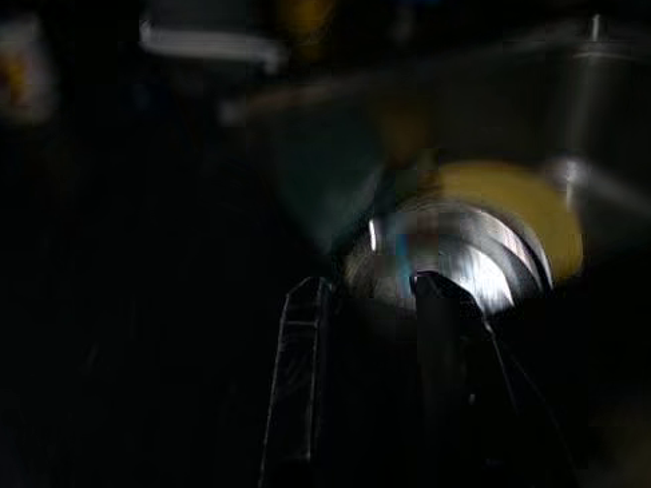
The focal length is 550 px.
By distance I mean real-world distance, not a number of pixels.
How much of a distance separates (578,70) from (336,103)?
0.33m

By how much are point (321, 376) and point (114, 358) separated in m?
0.19

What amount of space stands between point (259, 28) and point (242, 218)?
0.30 meters

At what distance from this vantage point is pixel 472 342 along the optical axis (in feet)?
0.26

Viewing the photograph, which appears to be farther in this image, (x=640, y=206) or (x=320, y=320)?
(x=640, y=206)

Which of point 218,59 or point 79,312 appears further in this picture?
point 218,59

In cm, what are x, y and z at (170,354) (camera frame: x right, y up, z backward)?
(-6.5, -4.6, -23.2)

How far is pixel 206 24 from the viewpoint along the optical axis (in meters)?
0.52

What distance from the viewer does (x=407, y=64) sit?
2.043ft

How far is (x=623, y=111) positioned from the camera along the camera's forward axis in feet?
2.20

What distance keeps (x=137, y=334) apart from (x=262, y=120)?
1.206 feet

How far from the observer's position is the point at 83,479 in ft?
0.61

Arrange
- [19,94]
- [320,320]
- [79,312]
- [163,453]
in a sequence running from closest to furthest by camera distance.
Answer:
[320,320] < [163,453] < [79,312] < [19,94]

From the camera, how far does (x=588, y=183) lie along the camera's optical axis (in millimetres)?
721

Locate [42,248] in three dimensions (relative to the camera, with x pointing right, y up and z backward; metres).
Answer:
(-0.166, -0.002, -0.323)

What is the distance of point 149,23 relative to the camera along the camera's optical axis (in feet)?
1.73

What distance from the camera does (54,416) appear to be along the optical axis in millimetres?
210

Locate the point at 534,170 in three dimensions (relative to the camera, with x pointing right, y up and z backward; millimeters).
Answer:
(284, 101, -737)

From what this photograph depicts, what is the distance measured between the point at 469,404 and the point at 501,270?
16.48 inches

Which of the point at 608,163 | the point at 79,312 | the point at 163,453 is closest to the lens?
the point at 163,453

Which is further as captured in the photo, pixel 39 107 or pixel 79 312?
pixel 39 107

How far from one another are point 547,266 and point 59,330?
358mm

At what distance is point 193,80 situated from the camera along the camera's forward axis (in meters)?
0.55
